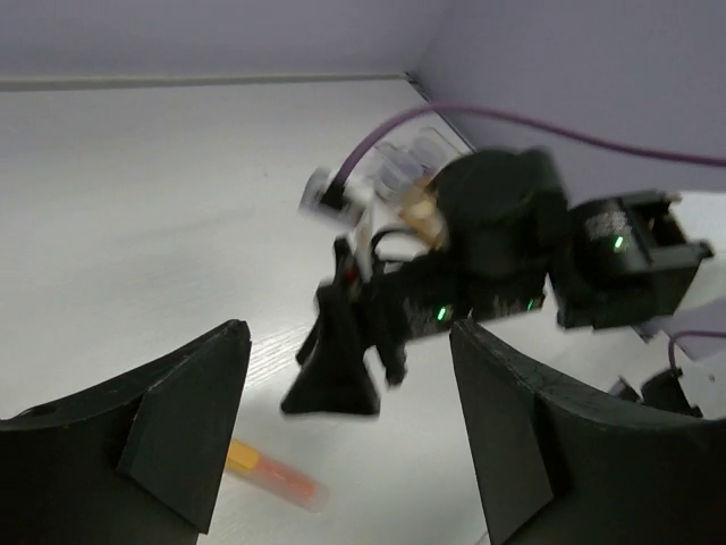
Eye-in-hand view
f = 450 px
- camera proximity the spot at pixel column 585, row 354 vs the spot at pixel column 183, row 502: The spot at pixel column 183, row 502
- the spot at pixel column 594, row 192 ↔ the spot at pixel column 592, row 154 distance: 6.6 centimeters
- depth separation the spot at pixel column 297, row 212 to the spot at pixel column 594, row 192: 19.8 centimeters
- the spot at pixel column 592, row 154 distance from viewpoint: 77.4 centimeters
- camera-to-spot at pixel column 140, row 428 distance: 8.1 centimeters
